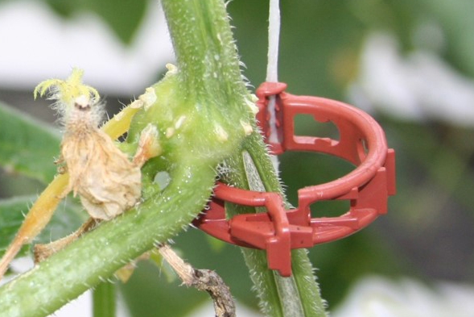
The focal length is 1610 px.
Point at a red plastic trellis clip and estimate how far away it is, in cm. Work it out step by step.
Location: (345, 188)
Edge pixels: (232, 244), (376, 123)
Apparent size = √((376 − 232)² + (244 − 123)²) = 188 px
Physical size ≈ 3.0 cm
Depth = focal length × physical size ÷ apparent size = 1610 × 3.0 ÷ 188 = 25.7 cm
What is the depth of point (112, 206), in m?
0.253
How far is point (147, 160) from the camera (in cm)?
26.0
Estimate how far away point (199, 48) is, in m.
0.256
